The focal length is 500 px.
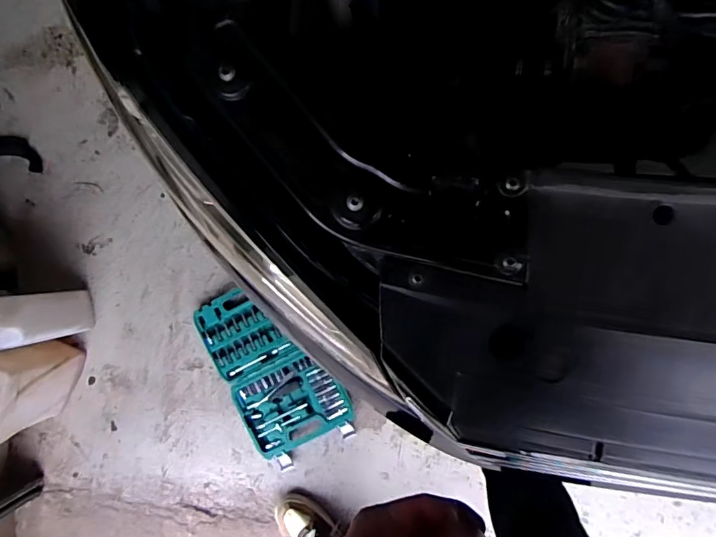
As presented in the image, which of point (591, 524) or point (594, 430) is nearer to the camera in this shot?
point (594, 430)

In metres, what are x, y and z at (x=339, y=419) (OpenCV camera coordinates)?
(-0.044, 0.350, 1.149)

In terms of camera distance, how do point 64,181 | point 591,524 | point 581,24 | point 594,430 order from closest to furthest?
1. point 594,430
2. point 581,24
3. point 591,524
4. point 64,181

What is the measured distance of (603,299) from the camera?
0.41m

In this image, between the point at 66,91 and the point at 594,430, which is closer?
the point at 594,430

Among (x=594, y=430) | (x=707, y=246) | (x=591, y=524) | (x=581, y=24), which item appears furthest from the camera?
(x=591, y=524)

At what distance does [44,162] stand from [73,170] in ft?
0.22

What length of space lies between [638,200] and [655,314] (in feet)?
0.30

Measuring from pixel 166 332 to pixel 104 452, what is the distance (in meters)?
0.33

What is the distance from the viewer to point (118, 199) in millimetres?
1204

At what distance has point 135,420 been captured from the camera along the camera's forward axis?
1.21 metres

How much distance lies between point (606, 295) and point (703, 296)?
0.223 feet

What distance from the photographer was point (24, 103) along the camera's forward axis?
122.7cm

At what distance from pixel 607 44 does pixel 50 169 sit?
4.018 ft

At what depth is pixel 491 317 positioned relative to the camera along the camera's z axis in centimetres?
42.5

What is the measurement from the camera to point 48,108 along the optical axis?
1.22 metres

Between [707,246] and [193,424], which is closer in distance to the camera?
[707,246]

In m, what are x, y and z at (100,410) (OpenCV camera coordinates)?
(-0.638, 0.353, 1.207)

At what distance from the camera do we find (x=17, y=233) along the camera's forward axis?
45.70 inches

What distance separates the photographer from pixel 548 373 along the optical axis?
1.388 feet

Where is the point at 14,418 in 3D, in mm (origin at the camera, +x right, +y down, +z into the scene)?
(-716, 314, 1006)

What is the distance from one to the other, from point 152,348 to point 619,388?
105.1 cm

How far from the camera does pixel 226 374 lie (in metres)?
1.16
